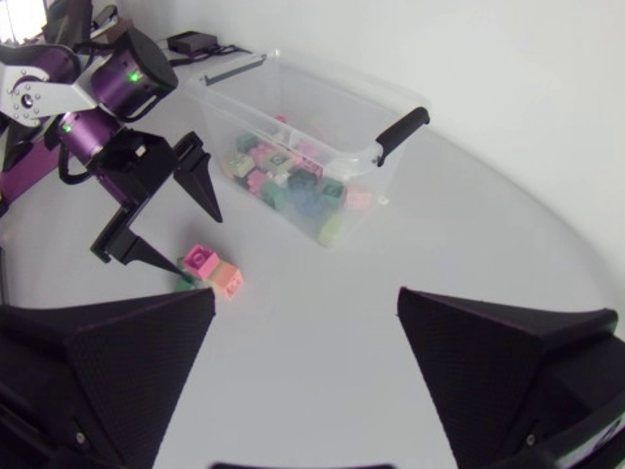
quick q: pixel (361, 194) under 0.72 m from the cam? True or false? True.
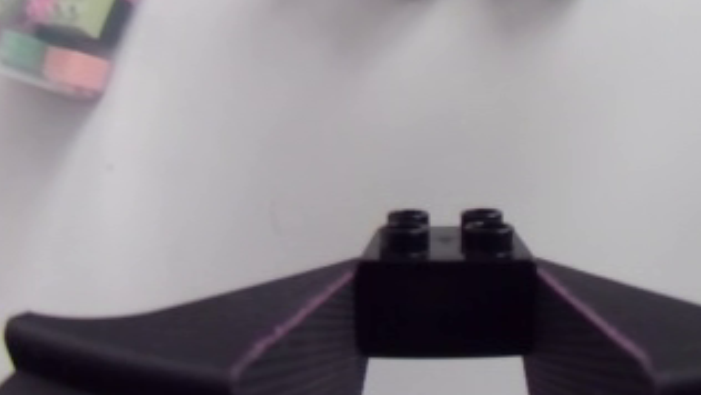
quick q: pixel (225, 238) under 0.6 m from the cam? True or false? True.
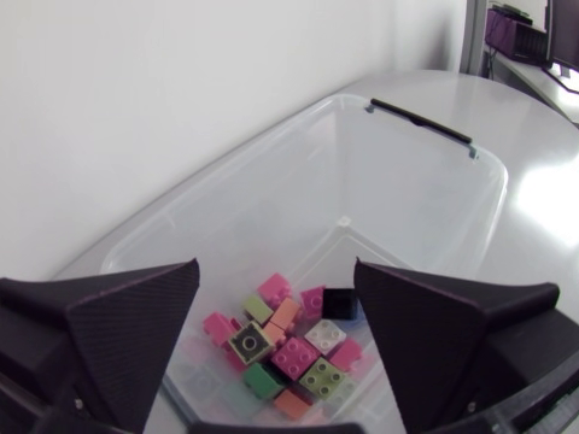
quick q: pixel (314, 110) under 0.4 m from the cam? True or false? True.
